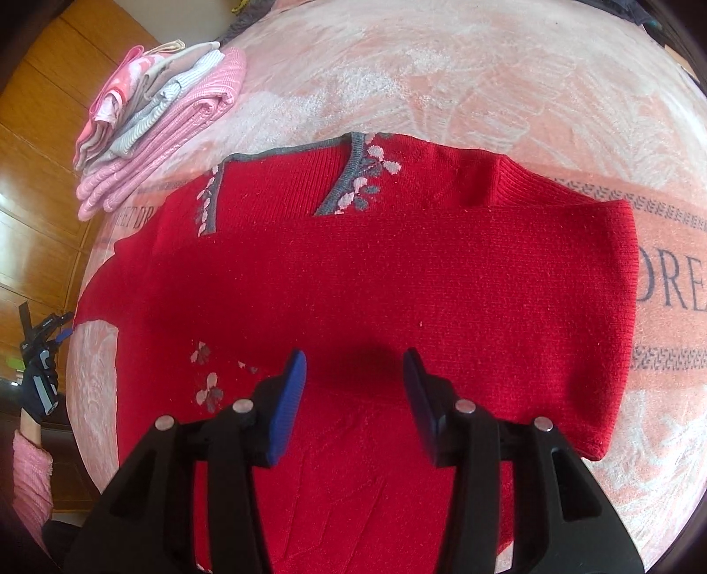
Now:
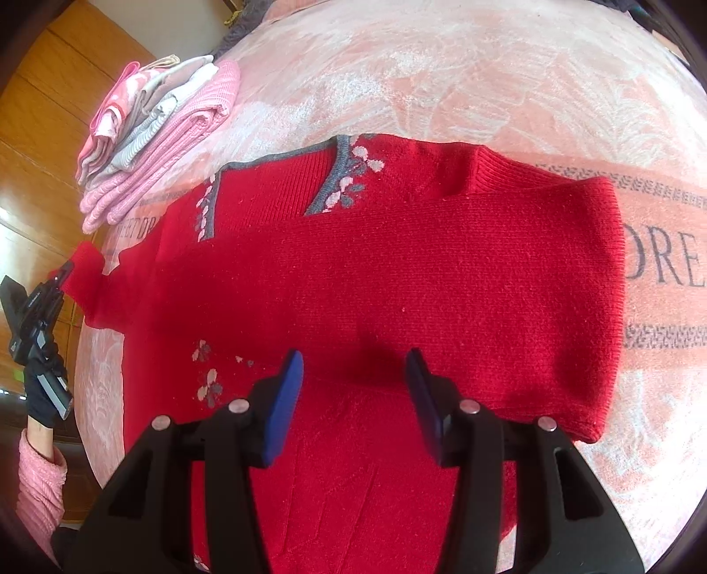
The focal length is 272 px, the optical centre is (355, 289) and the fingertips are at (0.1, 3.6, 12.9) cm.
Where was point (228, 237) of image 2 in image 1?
[231, 234]
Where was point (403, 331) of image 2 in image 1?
[420, 346]
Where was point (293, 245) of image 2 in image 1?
[302, 247]
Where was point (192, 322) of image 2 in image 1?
[190, 321]
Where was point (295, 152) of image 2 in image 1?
[305, 147]
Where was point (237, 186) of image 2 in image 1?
[241, 179]
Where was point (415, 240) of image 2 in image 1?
[434, 251]
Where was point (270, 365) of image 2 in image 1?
[274, 371]
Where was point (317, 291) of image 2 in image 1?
[328, 299]
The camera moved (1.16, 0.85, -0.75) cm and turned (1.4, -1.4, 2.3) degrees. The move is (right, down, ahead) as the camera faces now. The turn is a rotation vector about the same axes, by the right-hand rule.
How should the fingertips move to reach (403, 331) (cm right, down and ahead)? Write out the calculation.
Same point in image 1: (420, 346)
Lens distortion: small
With the camera's turn undone = (420, 346) rotated by (-1.4, 1.4, -2.3) degrees = (430, 351)
Shift in x = 430 − 403 = 27 px
Pixels from centre = 430 − 355 = 75 px
Depth = (focal length × move right − pixels from centre × move ahead) / shift = (272 × 1.16 − 75 × (-0.75)) / 27 = (315.52 − (-56.25)) / 27 = 371.77 / 27 = 13.8 cm
Right of the camera = (x − centre x) × depth / focal length = (403 − 355) × 13.8 / 272 = 2.4 cm
Down from the camera = (y − centre y) × depth / focal length = (331 − 289) × 13.8 / 272 = 2.1 cm
Offset = (right, down, depth) − fingertips = (2.4, 2.1, 13.8) − (0.1, 3.6, 12.9) = (2.3, -1.5, 0.9) cm
Between the fingers? maybe
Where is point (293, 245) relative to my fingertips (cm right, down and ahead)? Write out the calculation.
Same point in image 1: (302, 247)
Lens distortion: small
With the camera's turn undone = (302, 247) rotated by (-1.4, 1.4, -2.3) degrees = (308, 256)
Shift in x = 308 − 293 = 15 px
Pixels from centre = 308 − 355 = -47 px
Depth = (focal length × move right − pixels from centre × move ahead) / shift = (272 × 1.16 − (-47) × (-0.75)) / 15 = (315.52 − 35.25) / 15 = 280.27 / 15 = 18.7 cm
Right of the camera = (x − centre x) × depth / focal length = (293 − 355) × 18.7 / 272 = -4.3 cm
Down from the camera = (y − centre y) × depth / focal length = (245 − 289) × 18.7 / 272 = -3.0 cm
Offset = (right, down, depth) − fingertips = (-4.3, -3.0, 18.7) − (0.1, 3.6, 12.9) = (-4.4, -6.6, 5.8) cm
Between the fingers? no
